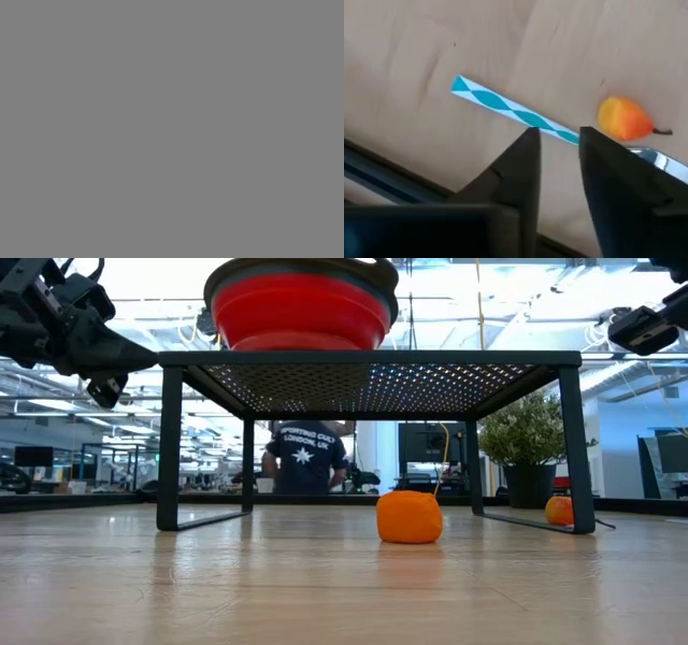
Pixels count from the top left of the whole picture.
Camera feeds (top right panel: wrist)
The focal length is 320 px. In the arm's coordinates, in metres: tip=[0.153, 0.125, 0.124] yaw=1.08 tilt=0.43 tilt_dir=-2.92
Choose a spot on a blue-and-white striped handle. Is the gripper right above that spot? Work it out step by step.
Blue-and-white striped handle: pixel (506, 104)
Spot straight below the gripper: (591, 104)
Offset right in the image ≈ -0.062 m
Offset up in the image ≈ -0.001 m
Image right, in the arm's axes = (cos(yaw), sin(yaw)) = (cos(1.08), sin(1.08)) = (0.471, 0.882)
Image up, in the arm's axes = (-sin(yaw), cos(yaw)) = (-0.882, 0.471)
Move = offset right * image right + offset up * image up = -0.062 * (0.471, 0.882) + (-0.001) * (-0.882, 0.471) = (-0.028, -0.055) m
Target = tip + move = (0.153, 0.125) + (-0.028, -0.055) = (0.125, 0.070) m
Distance to move = sqrt((-0.028)^2 + (-0.055)^2) = 0.062 m
Lined up (within 0.02 m)? 0.062 >= 0.02, so no
